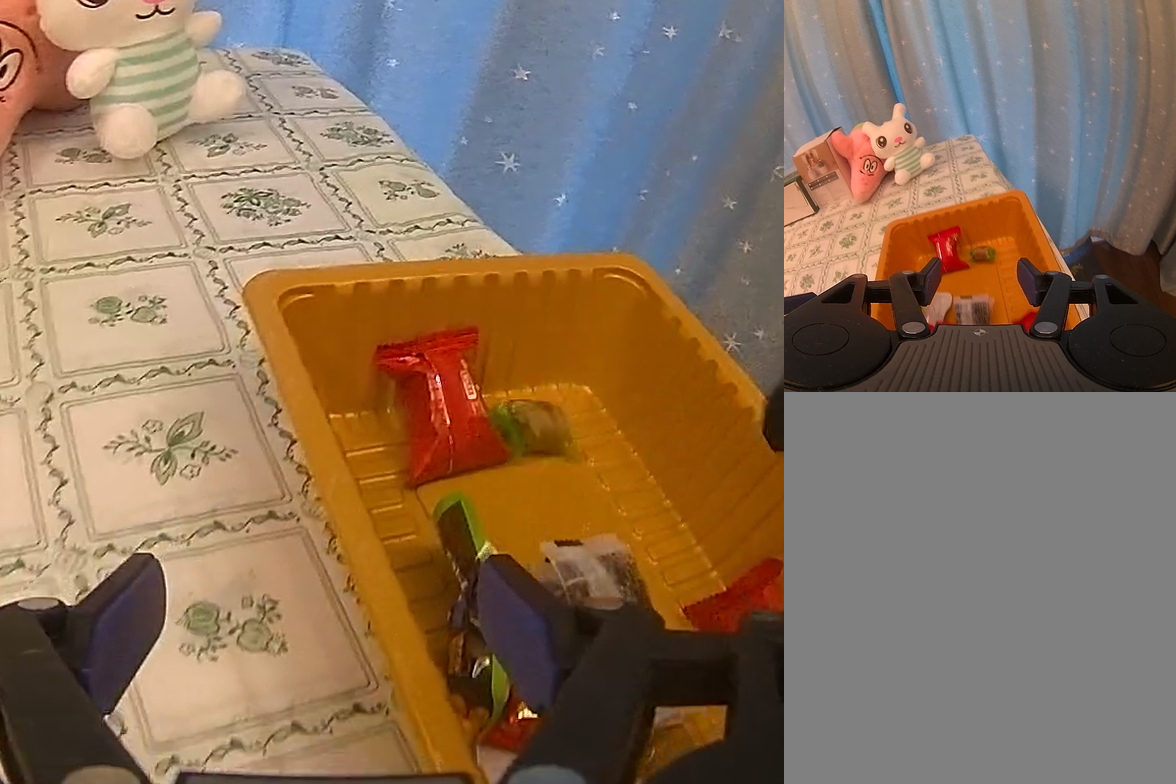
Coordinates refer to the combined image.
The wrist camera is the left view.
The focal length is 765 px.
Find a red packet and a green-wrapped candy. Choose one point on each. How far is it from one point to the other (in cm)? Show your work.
Red packet: pixel (442, 408), depth ~ 32.4 cm
Green-wrapped candy: pixel (533, 425), depth ~ 35.7 cm
Offset in the image plane ~ 5.1 cm
Depth offset = 35.7 - 32.4 = 3.3 cm
Distance = sqrt(offset in the image plane**2 + depth offset**2) = sqrt(5.1**2 + 3.3**2) = 6.1 cm
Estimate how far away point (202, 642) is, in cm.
26.0
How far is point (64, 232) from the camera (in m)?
0.42
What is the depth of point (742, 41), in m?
0.80
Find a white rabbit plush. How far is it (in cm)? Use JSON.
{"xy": [129, 7], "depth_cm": 42.6}
